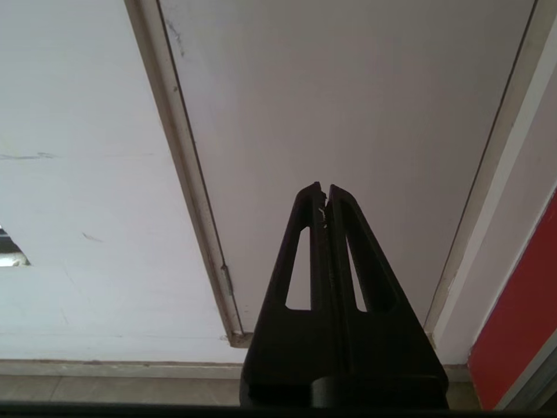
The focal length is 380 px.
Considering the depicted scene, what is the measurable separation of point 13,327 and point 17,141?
27.47 inches

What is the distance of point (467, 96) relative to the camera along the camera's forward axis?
22.56 inches

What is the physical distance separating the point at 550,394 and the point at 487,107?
62.0cm

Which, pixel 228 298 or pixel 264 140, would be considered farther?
pixel 228 298

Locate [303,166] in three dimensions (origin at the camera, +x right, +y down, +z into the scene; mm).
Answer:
(45, -78, 679)

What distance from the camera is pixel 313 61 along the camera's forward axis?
0.553m

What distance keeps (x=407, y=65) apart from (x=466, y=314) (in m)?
0.643

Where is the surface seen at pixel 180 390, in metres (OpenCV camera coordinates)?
(-0.305, 0.563, 1.166)

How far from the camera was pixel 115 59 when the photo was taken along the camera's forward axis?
53.9 cm

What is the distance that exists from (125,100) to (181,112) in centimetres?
8.6

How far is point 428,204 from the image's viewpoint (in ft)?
2.367

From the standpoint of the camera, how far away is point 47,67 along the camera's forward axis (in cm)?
55.4

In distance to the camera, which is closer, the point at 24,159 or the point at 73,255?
the point at 24,159

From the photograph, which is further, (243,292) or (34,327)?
(34,327)

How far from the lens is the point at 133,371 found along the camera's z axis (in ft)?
3.887

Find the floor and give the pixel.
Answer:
[64, 395]

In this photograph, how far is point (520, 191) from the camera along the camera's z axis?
64.3cm

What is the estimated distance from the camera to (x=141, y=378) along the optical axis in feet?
3.944
